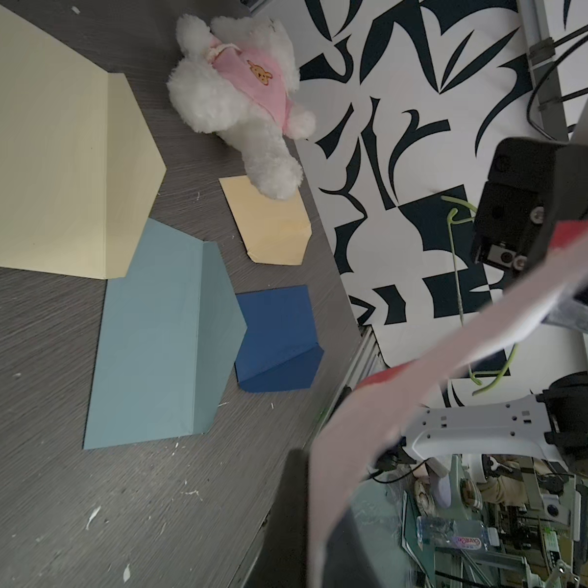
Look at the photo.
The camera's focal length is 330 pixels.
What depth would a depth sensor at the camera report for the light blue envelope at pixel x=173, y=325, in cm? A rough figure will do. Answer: 37 cm or so.
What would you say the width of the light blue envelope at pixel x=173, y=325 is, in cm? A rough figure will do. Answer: My estimate is 15 cm.
